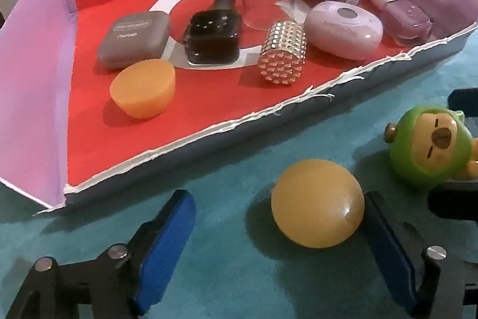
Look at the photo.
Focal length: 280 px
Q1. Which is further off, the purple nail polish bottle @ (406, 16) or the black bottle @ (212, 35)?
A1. The purple nail polish bottle is the more distant one.

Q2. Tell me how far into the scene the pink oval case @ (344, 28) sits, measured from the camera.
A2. Close to 15.7 cm.

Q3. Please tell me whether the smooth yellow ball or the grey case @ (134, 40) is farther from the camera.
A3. The grey case lies farther out.

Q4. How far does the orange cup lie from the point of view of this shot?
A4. The camera is 12.9 cm from the orange cup.

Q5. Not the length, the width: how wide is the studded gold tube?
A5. It measures about 2.4 cm.

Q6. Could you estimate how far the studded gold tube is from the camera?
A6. Depth: 13.9 cm.

